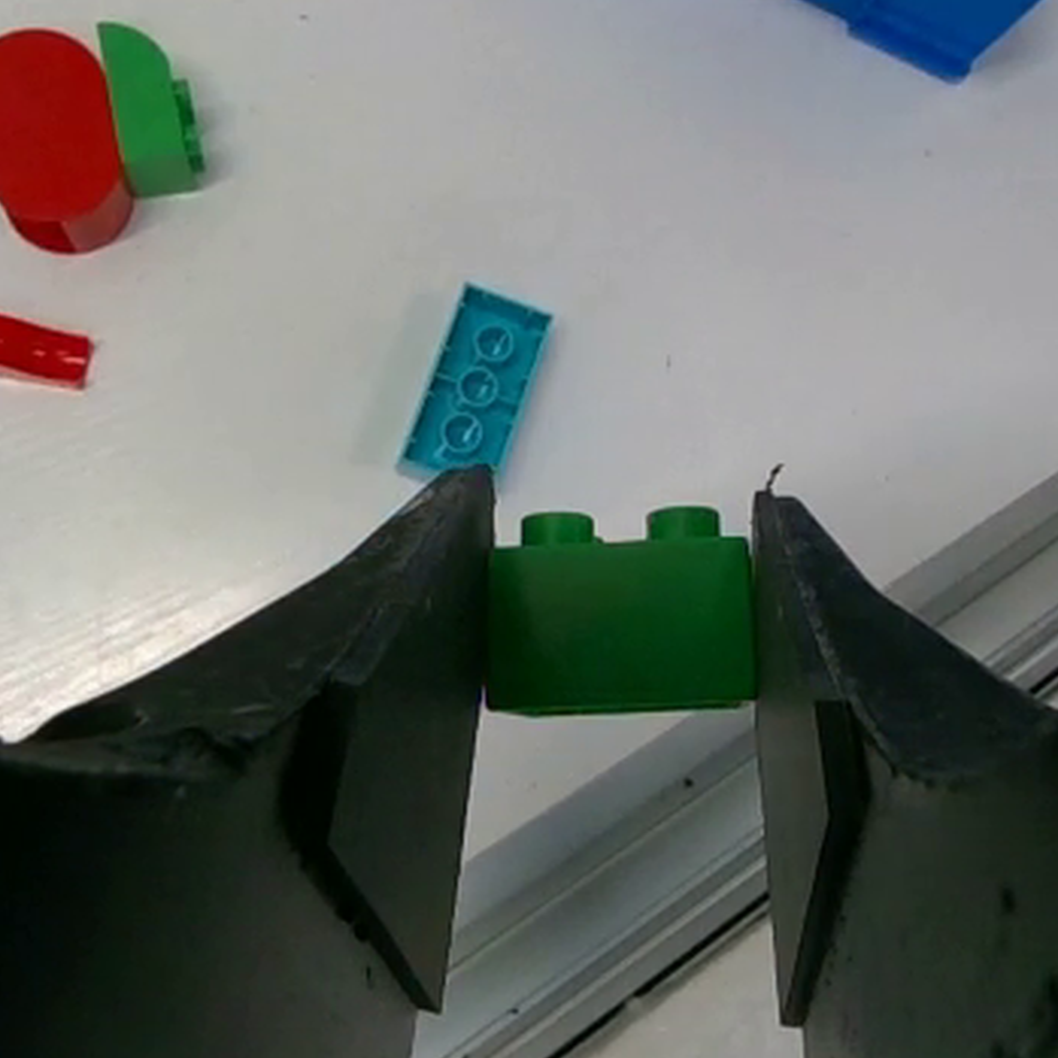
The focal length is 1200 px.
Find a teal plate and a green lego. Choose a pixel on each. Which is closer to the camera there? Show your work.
Teal plate: at (480, 377), depth ≈ 39.2 cm
Green lego: at (616, 610), depth ≈ 14.0 cm
Depths: 14.0 < 39.2
Closer: green lego
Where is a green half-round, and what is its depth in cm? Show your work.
Pixel: (159, 101)
Edge pixels: (138, 27), (171, 194)
Apparent span = √((171 − 138)² + (194 − 27)²) = 170 px
Actual span ≈ 5.2 cm
Distance = focal length × actual span / apparent span = 1200 × 5.2 / 170 = 36.7 cm
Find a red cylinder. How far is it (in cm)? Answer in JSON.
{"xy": [43, 134], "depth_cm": 35.6}
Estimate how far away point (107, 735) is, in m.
0.069
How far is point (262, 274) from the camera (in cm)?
39.5
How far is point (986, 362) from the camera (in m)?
0.468
